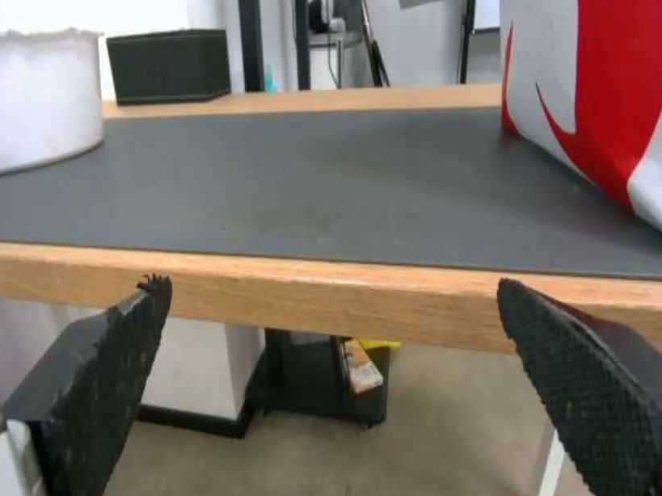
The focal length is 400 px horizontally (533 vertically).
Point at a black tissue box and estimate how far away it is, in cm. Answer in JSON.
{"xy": [166, 66], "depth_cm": 73.9}
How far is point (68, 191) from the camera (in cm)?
36.7
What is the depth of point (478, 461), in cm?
108.2
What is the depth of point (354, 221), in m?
0.276
